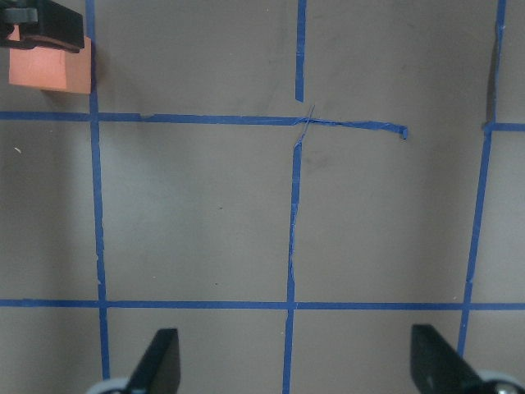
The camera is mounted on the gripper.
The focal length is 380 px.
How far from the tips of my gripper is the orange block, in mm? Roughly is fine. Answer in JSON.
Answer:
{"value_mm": 371}
